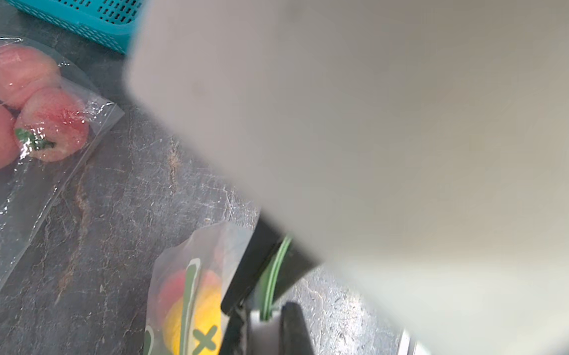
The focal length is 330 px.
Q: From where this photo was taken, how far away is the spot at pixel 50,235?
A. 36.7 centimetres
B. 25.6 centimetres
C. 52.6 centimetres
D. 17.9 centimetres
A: A
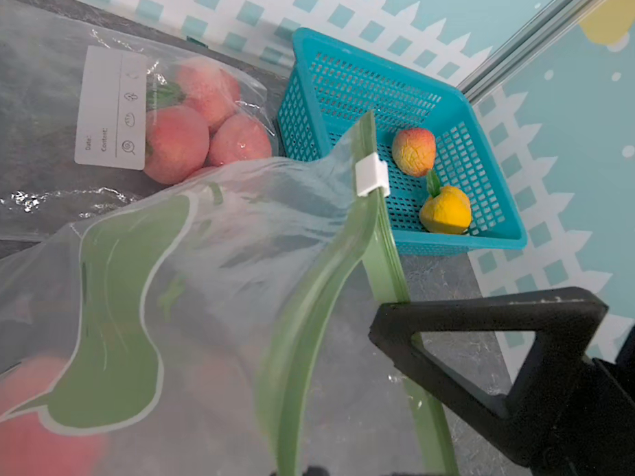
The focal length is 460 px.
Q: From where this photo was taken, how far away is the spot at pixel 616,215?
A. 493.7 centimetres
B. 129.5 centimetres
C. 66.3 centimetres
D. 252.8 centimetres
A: C
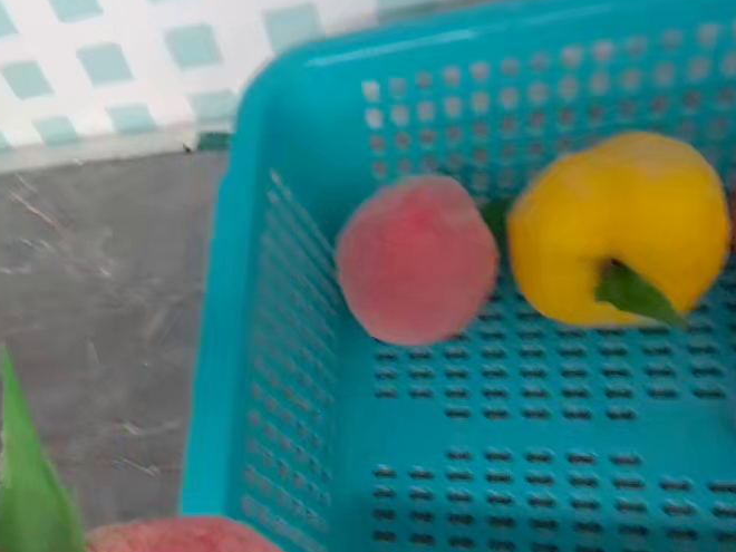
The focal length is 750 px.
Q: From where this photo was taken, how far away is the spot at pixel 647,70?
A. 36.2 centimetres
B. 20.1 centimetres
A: A
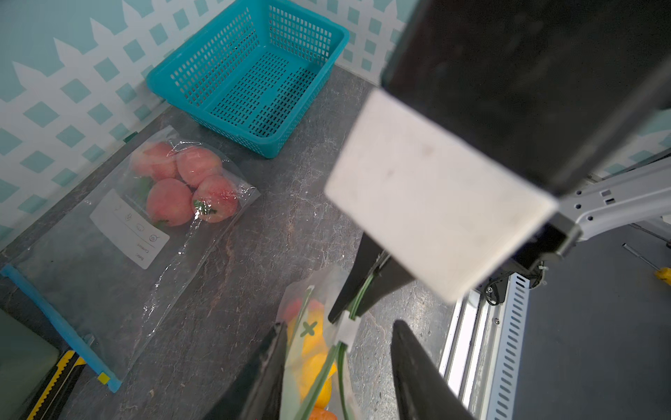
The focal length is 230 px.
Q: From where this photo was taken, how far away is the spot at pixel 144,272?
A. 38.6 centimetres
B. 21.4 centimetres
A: A
